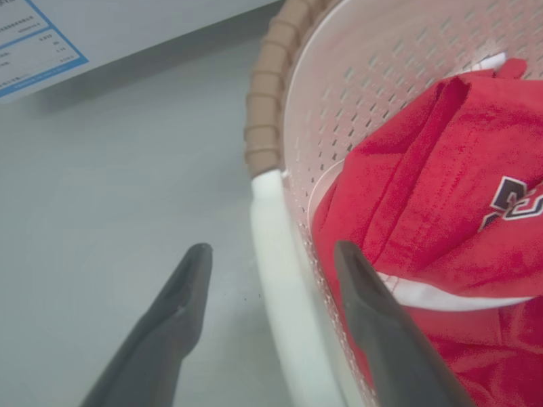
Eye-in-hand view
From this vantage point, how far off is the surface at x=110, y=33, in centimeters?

That's 19.8 cm.

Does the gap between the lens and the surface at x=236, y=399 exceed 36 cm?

No

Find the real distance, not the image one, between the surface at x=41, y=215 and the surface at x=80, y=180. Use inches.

Best guess: 1.5 in.

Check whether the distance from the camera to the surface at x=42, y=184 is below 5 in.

No

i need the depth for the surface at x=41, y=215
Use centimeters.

Approximately 24.3 cm.

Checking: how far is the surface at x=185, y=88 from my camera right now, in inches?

Its depth is about 9.9 in.

